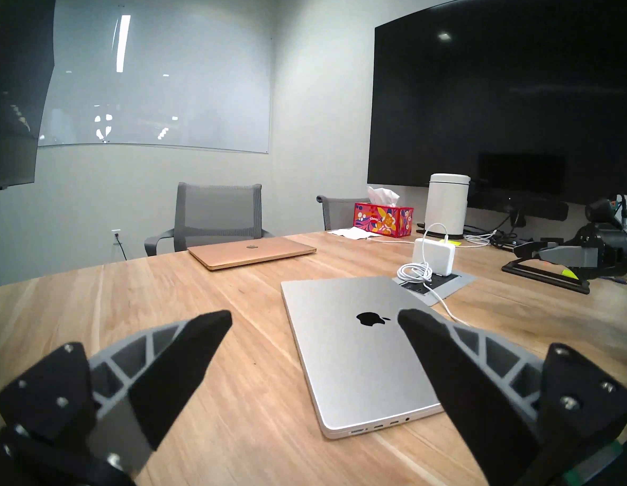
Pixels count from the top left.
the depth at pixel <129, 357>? I'd estimate 2.7 in.
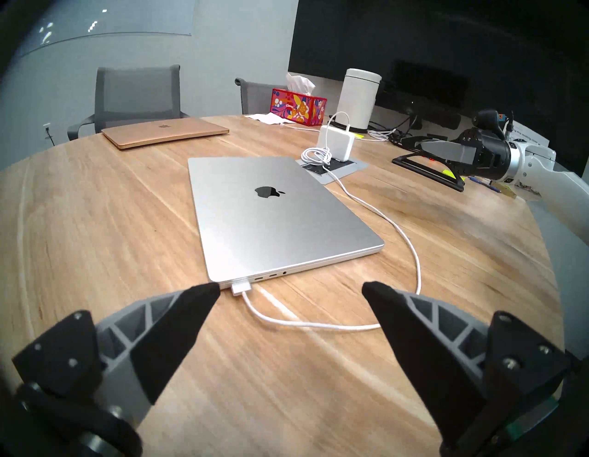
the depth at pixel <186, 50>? I'd estimate 76.7 in.
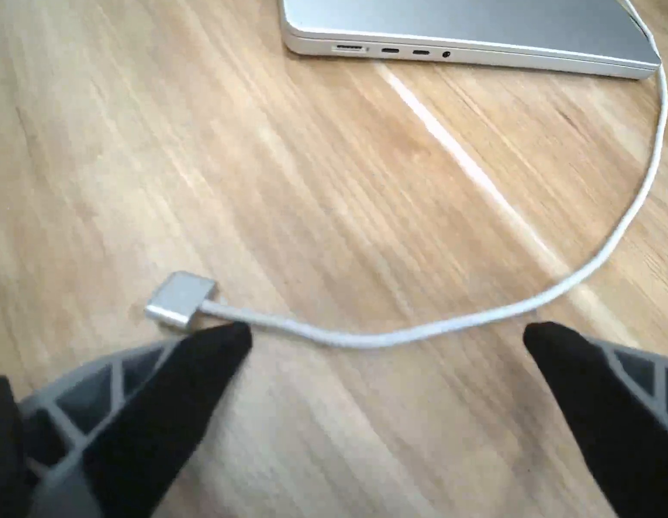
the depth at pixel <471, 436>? I'd estimate 4.8 in.
